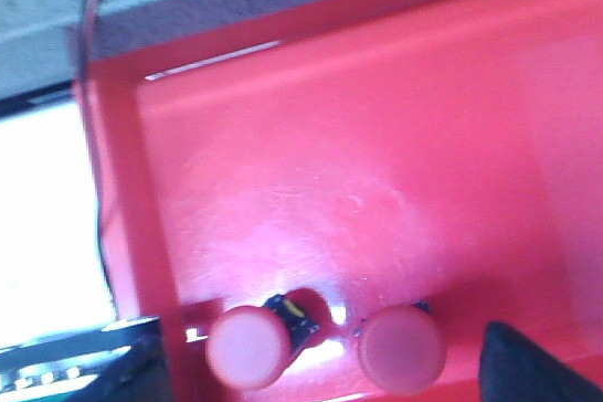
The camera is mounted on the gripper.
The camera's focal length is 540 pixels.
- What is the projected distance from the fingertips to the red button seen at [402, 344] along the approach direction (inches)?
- 4.0 in
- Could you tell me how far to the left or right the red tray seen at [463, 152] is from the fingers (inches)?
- right 3.1 in
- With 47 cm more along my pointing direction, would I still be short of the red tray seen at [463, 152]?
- no
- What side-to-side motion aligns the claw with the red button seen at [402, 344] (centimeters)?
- right 3.2 cm
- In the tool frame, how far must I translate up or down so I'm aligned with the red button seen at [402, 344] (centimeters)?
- down 5.9 cm
